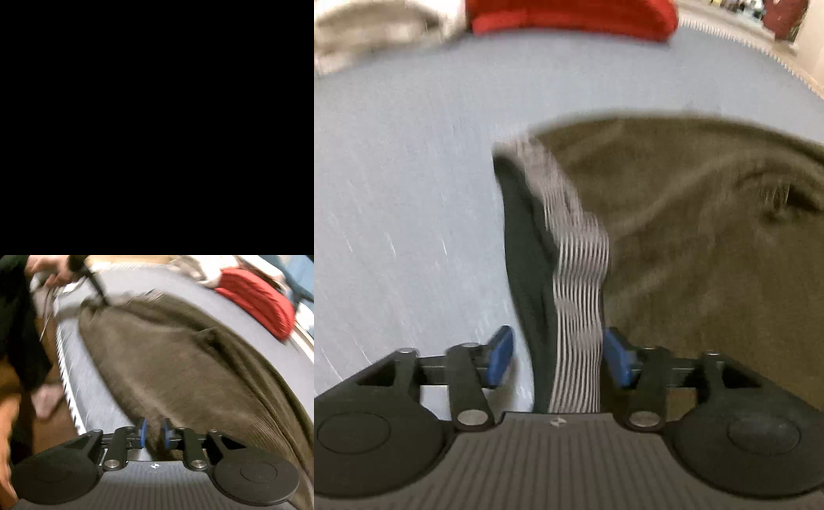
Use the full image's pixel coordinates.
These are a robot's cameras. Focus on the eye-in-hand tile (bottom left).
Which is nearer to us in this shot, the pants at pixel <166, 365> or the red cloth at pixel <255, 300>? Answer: The pants.
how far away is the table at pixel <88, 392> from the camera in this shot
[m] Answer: 0.242 meters.
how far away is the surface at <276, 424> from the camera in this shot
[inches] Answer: 9.4 inches.
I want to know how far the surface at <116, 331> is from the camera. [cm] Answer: 33.1 centimeters.
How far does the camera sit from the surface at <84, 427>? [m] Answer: 0.205 meters.
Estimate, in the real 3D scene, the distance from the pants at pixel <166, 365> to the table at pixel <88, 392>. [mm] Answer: 157 millimeters.
